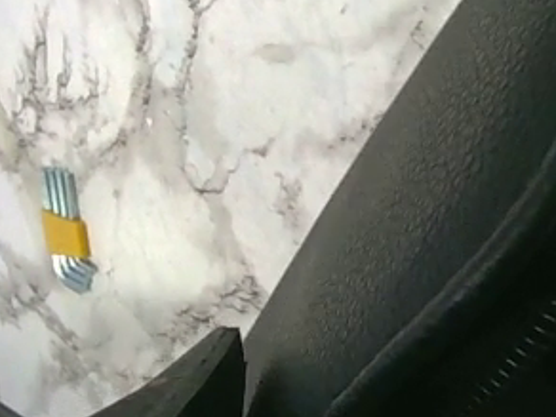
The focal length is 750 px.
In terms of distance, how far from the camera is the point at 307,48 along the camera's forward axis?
196 millimetres

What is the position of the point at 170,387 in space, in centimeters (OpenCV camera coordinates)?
(-1.5, 2.6, 11.0)

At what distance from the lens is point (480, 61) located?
11.4 cm

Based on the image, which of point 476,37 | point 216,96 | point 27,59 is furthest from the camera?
point 27,59

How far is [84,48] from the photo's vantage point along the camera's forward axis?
0.32 m

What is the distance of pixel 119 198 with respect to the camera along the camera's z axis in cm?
32.1

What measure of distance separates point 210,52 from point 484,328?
0.561 ft

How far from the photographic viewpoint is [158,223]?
0.965 feet

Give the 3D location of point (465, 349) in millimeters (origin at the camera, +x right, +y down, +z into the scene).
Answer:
(22, 17, 86)

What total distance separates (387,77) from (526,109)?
0.278ft

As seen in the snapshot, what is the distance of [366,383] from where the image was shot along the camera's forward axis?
0.09m

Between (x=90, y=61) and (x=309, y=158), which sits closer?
(x=309, y=158)

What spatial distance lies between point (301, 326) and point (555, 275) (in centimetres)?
6.2

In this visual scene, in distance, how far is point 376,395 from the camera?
0.304 ft

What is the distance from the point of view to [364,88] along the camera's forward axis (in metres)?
0.18

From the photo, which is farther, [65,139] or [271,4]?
[65,139]

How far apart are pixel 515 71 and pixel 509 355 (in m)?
0.04

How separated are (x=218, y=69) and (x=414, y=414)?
16.1cm

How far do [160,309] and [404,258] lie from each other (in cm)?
21.9

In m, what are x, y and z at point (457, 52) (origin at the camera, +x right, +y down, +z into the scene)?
(0.031, -0.027, 0.127)

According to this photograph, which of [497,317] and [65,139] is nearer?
[497,317]

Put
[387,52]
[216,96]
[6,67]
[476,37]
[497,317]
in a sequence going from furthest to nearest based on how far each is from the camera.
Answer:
[6,67], [216,96], [387,52], [476,37], [497,317]

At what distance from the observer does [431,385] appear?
0.09m
